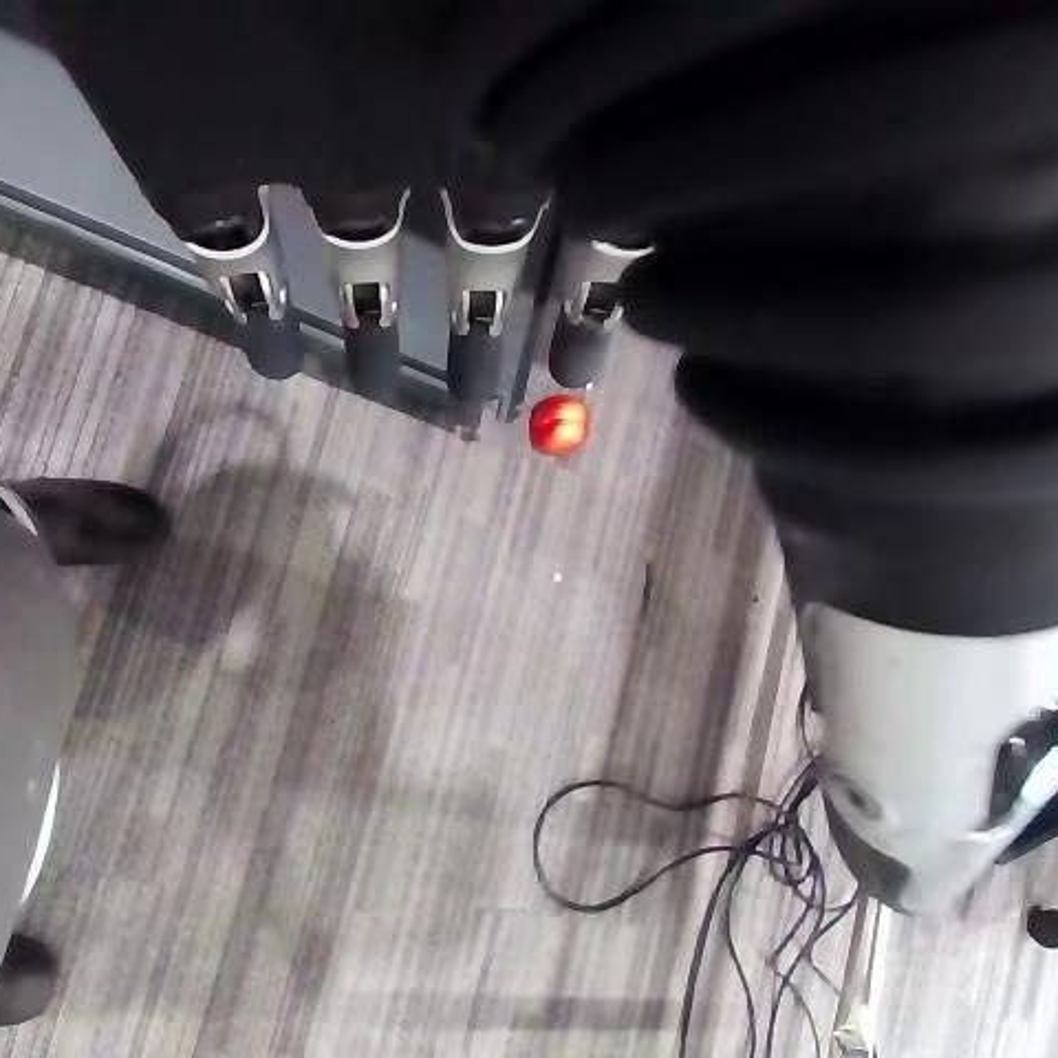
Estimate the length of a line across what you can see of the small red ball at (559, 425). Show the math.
Actual size ≈ 5.9 cm
Edges: (530, 425), (589, 425)
Apparent size = 589 - 530 = 59 px
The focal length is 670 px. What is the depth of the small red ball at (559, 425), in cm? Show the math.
Depth = focal length × actual size / apparent size = 670 × 5.9 / 59 = 67.0 cm
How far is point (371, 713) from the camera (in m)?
0.633
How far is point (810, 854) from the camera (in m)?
0.812
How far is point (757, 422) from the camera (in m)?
0.073
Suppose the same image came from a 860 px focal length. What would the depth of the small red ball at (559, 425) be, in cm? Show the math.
Depth = focal length × actual size / apparent size = 860 × 5.9 / 59 = 86.0 cm
